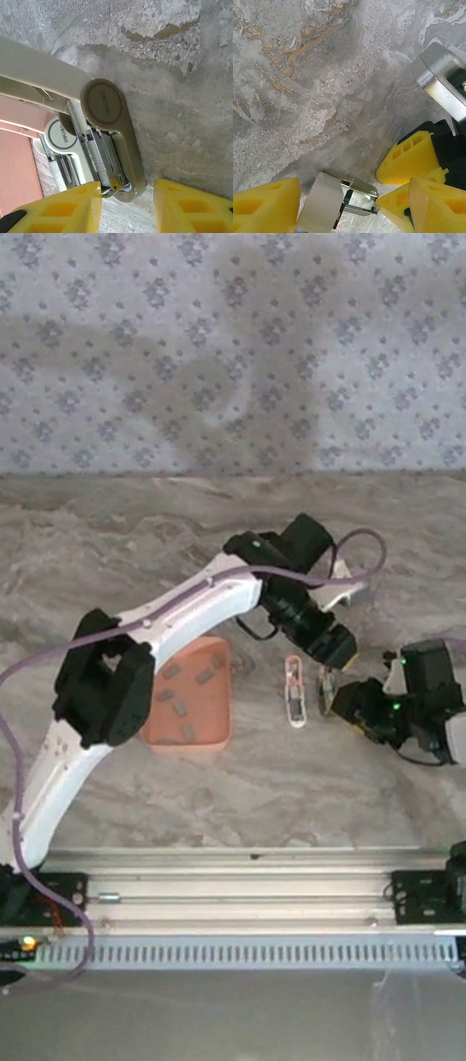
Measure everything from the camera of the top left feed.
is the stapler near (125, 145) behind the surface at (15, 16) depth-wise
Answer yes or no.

no

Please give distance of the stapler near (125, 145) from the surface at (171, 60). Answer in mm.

45 mm

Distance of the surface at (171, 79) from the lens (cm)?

7.9 cm

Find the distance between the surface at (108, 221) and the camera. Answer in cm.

13.3 cm

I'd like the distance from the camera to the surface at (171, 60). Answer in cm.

7.8 cm

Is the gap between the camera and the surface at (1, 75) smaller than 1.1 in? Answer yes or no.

no

